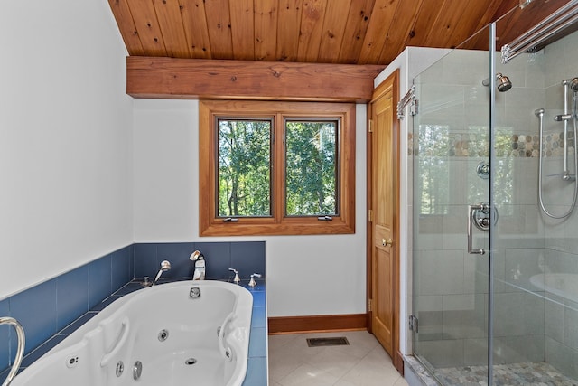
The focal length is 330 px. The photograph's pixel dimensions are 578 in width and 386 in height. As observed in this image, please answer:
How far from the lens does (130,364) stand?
186 centimetres

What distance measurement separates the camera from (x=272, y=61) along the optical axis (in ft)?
8.68

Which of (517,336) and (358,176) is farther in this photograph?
(358,176)

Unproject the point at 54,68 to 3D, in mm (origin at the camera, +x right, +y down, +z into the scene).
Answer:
(-1165, -620, 1649)

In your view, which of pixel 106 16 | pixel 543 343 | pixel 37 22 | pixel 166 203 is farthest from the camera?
pixel 166 203

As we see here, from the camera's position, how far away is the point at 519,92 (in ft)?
5.81

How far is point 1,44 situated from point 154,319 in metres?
1.69

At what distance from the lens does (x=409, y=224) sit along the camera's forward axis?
213 centimetres

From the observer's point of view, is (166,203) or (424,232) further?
(166,203)

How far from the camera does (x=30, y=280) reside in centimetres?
149

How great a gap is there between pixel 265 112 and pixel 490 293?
79.9 inches

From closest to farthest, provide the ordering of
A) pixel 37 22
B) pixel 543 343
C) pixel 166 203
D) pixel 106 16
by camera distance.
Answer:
pixel 37 22 < pixel 543 343 < pixel 106 16 < pixel 166 203

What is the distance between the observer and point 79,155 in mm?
1859

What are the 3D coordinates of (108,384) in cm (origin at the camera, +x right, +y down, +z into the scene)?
(-87, 93, 161)

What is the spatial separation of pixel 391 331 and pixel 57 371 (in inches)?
76.0

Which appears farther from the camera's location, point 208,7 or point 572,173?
point 208,7

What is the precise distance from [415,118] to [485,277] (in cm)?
101

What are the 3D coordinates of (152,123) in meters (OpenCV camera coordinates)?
(-1.10, -0.56, 2.68)

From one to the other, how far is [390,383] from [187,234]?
1.81 m

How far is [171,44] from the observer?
2.50 metres

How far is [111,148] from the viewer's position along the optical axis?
2.27 meters

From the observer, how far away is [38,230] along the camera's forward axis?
1.54 meters

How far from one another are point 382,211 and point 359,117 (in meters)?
0.86
